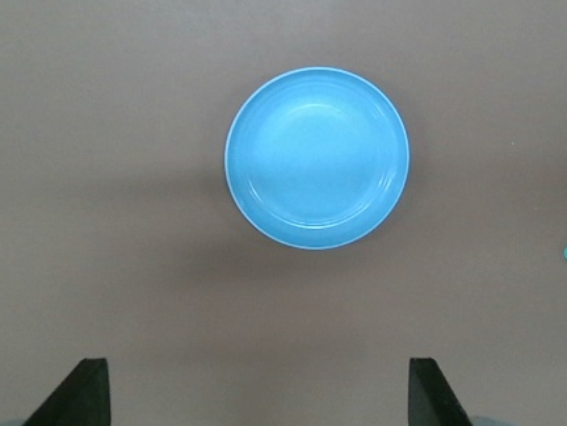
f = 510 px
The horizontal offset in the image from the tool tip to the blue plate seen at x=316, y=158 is 3.6 centimeters right.
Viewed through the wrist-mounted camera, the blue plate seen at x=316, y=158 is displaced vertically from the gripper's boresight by 4.7 centimeters up.
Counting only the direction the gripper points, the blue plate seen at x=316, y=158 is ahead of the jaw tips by 40.3 centimeters.
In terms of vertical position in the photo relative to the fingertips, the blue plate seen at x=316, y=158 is further up.
